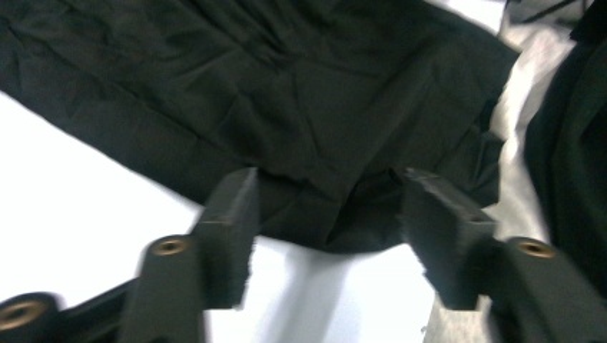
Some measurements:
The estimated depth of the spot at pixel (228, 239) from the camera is 6.7 centimeters.
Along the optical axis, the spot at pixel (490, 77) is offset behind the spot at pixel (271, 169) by 3.0 centimeters.
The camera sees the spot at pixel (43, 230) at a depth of 13.9 centimeters.
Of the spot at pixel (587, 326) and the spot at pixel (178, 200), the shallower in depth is the spot at pixel (587, 326).
